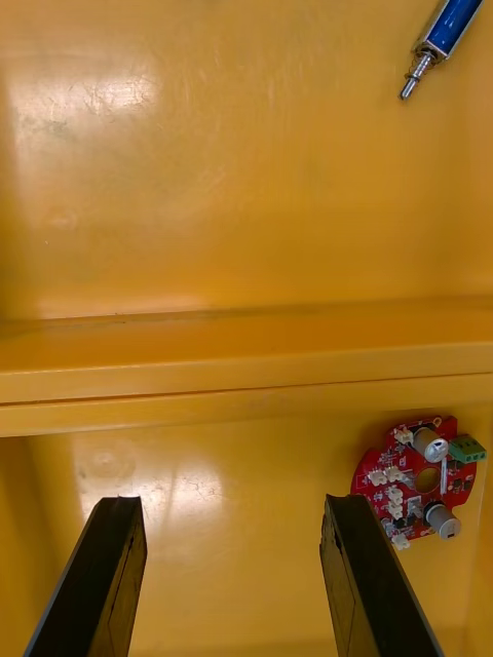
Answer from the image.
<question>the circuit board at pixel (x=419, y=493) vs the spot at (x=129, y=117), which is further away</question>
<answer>the circuit board at pixel (x=419, y=493)</answer>
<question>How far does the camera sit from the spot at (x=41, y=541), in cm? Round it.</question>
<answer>27 centimetres</answer>
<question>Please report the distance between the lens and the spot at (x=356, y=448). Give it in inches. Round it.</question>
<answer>10 inches</answer>
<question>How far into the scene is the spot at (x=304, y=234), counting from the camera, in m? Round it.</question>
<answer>0.22 metres</answer>
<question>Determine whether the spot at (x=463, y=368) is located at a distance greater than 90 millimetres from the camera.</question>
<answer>yes</answer>
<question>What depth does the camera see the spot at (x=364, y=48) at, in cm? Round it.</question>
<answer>20 centimetres</answer>
